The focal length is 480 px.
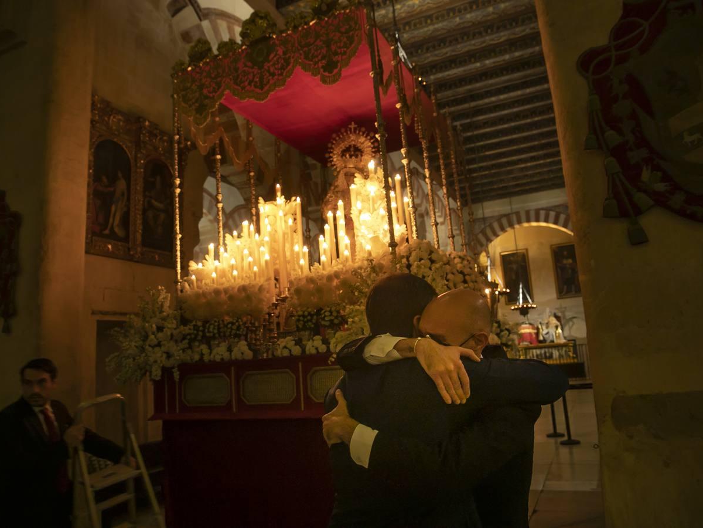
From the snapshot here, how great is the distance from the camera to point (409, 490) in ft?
3.60

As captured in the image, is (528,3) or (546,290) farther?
(546,290)

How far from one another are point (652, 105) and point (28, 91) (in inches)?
235

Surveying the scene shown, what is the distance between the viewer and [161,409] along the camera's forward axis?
3.98 meters

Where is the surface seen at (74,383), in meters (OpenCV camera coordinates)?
(-2.88, 1.25, 5.07)

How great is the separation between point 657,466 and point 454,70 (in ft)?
22.8

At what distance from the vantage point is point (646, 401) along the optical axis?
7.98ft

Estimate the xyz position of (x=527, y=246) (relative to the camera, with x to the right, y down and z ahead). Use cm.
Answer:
(639, -63, 1724)

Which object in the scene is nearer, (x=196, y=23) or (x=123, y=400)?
(x=123, y=400)

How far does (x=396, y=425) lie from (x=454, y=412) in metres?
0.14

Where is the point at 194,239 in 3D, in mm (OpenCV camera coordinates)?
(-2580, -399, 7950)

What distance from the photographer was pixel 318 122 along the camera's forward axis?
6369mm

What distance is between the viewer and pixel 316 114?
242 inches

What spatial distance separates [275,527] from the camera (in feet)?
10.6

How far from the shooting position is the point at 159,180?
7.33 m

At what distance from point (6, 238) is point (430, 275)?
4.61 m

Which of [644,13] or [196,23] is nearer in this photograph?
[644,13]

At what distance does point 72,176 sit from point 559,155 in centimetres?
1117

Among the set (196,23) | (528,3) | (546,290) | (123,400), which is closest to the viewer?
(123,400)

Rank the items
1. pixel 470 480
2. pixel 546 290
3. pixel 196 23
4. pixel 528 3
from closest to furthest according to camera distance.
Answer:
pixel 470 480
pixel 528 3
pixel 196 23
pixel 546 290

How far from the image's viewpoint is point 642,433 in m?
2.42

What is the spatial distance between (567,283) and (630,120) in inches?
586

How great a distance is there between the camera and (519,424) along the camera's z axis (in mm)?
1078
